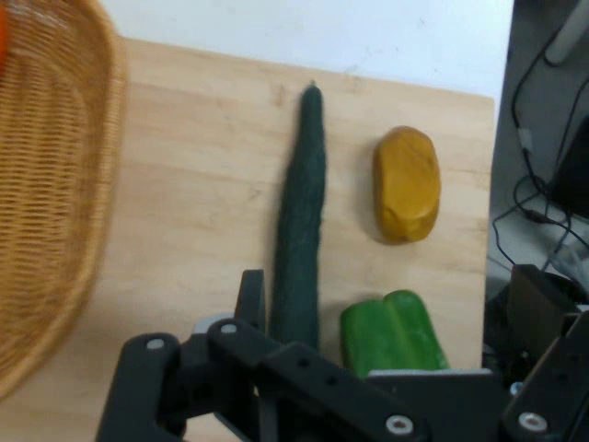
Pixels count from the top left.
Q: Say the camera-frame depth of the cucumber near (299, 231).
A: 40.8 centimeters
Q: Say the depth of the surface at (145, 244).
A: 43.1 centimeters
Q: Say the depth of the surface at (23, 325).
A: 39.3 centimeters
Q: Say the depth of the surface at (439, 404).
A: 10.9 centimeters
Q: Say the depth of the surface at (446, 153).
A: 48.0 centimeters
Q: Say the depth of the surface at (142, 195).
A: 44.6 centimeters
